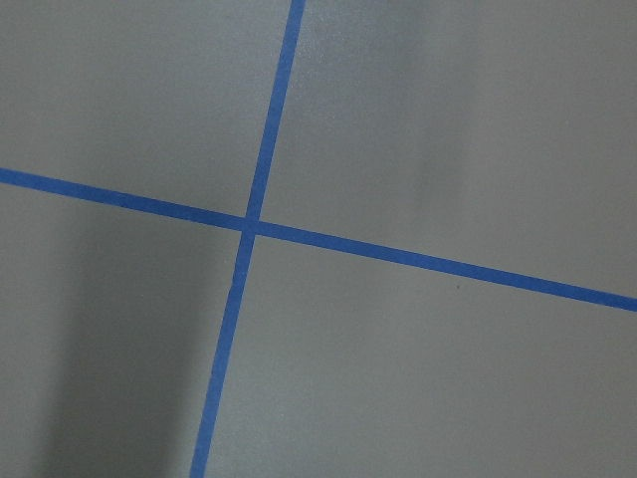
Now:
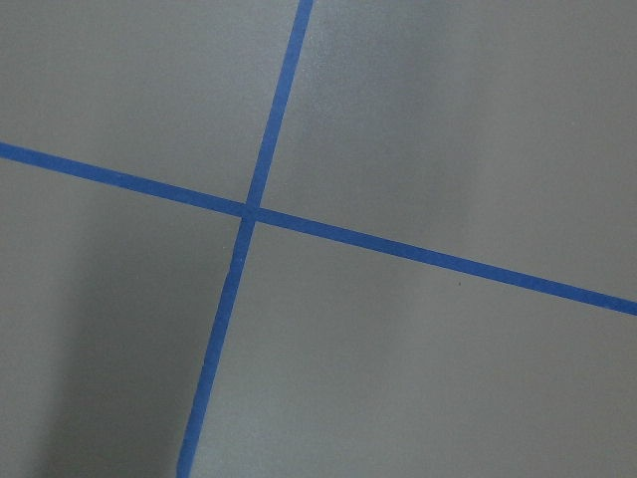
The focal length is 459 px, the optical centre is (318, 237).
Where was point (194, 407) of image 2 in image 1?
[204, 417]
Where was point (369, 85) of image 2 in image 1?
[363, 92]
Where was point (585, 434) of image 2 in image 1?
[582, 426]
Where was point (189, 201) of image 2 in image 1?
[189, 217]
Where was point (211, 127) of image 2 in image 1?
[207, 143]
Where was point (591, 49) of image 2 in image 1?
[585, 45]
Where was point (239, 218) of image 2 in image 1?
[239, 232]
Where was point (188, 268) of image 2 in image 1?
[191, 283]
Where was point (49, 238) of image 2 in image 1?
[53, 260]
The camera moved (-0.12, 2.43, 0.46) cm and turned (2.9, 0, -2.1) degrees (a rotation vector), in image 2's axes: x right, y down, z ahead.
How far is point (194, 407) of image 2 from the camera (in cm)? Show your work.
Match in image 1: (204, 417)
Lens distortion: small
Without the rotation = (204, 417) rotated by (-2.9, 0, 2.1) degrees = (194, 440)
Disparity in y = 440 - 407 = 33 px
Pixels from centre = 440 - 237 = 203 px
Depth = (focal length * move down - pixels from centre * move ahead) / disparity = (459 * 2.43 - 203 * 0.46) / 33 = (1115.37 - 93.38) / 33 = 1021.99 / 33 = 31.0 cm
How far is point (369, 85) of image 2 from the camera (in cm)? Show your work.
Match in image 1: (363, 92)
Lens distortion: small
Without the rotation = (363, 92) rotated by (-2.9, 0, 2.1) degrees = (367, 119)
Disparity in y = 119 - 85 = 34 px
Pixels from centre = 119 - 237 = -118 px
Depth = (focal length * move down - pixels from centre * move ahead) / disparity = (459 * 2.43 - (-118) * 0.46) / 34 = (1115.37 - (-54.28)) / 34 = 1169.65 / 34 = 34.4 cm
